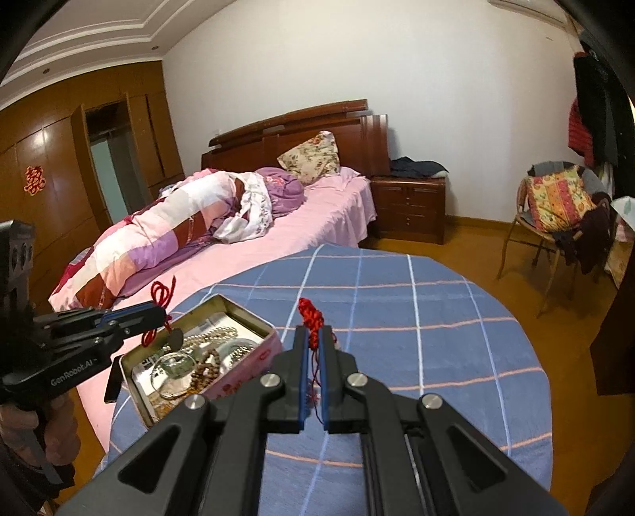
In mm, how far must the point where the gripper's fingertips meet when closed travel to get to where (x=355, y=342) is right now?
187

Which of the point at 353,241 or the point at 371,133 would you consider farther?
the point at 371,133

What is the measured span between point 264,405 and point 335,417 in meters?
0.023

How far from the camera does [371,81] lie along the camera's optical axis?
1.446 meters

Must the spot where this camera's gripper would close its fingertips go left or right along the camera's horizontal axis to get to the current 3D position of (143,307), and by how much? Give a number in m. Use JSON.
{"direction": "left", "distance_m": 0.131}

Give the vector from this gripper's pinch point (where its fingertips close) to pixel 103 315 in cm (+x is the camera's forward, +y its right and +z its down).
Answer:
(0.9, -16.3, -0.2)

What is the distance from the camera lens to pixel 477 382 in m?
0.198

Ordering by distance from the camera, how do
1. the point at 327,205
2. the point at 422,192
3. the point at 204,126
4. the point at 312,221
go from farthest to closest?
the point at 204,126
the point at 422,192
the point at 327,205
the point at 312,221

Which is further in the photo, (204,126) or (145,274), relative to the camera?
(204,126)

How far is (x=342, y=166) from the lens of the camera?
170.1 cm

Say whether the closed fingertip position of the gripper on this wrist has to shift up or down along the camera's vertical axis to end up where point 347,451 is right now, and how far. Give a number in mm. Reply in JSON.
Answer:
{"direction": "down", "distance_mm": 132}

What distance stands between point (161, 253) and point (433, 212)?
160.3cm

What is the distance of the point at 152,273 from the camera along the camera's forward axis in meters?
0.879

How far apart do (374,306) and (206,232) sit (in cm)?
94.2

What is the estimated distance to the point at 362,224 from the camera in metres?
1.441

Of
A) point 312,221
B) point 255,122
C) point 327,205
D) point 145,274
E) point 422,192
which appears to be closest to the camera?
point 145,274

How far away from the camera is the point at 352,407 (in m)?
0.071

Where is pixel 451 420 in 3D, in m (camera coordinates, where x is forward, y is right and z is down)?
(0.054, 0.043, 0.045)

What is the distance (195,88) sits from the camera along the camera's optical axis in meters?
2.060

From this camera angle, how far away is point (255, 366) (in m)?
0.260

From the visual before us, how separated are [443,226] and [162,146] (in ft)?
10.743

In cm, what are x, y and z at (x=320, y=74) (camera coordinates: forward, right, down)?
(155.7, 9.5, -166.1)

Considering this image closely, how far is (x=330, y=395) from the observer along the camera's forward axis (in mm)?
74

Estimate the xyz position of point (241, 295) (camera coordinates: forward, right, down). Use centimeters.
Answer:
(42.2, -12.2, 4.3)

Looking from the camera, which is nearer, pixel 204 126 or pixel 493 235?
pixel 493 235

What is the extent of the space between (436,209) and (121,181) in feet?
12.433

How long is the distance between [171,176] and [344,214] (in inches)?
105.00
